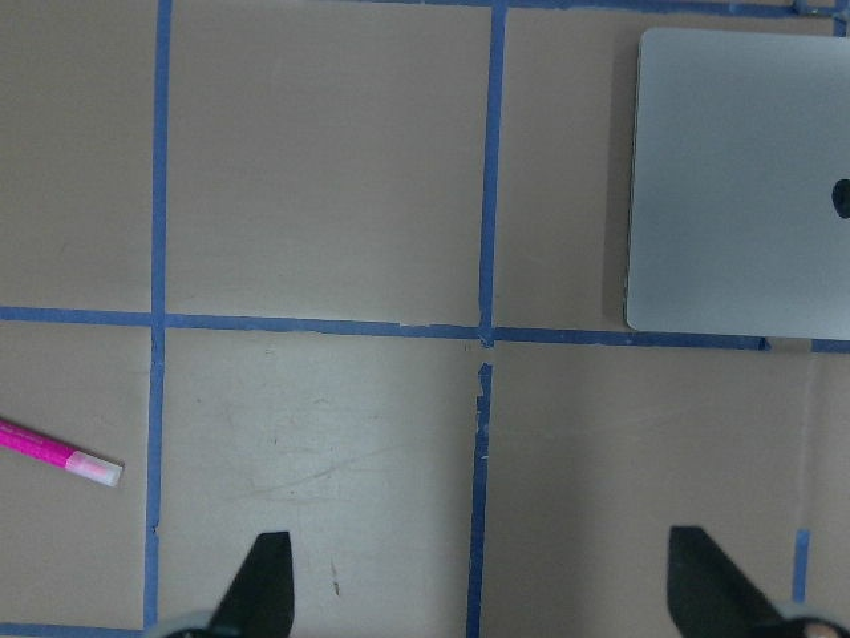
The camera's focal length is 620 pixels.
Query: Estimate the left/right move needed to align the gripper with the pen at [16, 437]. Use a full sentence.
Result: In the left-right direction, the pen at [16, 437] is displaced from the claw by 315 mm left.
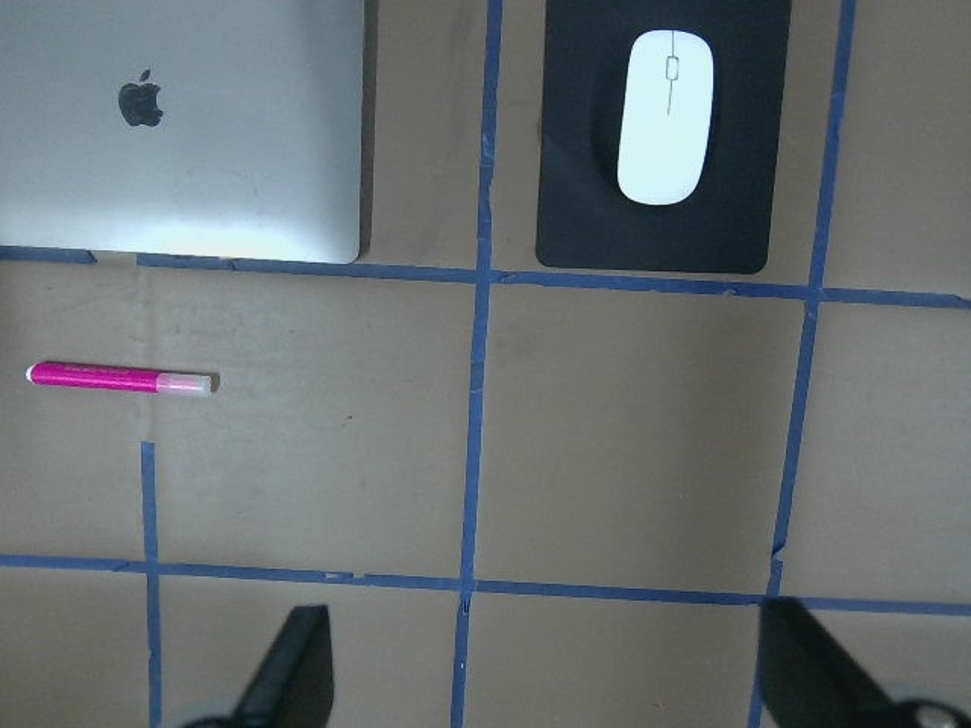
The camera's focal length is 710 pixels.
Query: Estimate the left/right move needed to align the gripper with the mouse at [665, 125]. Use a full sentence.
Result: In the left-right direction, the mouse at [665, 125] is displaced from the claw by 104 mm right.
